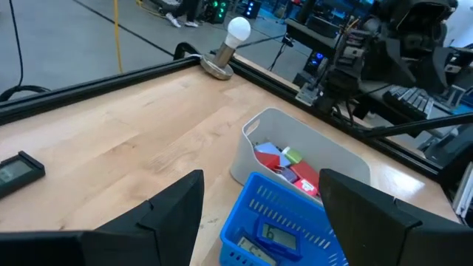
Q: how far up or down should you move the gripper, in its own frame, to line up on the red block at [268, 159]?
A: down by 4.0 in
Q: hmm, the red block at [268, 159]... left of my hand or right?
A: right
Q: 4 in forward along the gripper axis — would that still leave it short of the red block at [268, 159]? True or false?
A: true
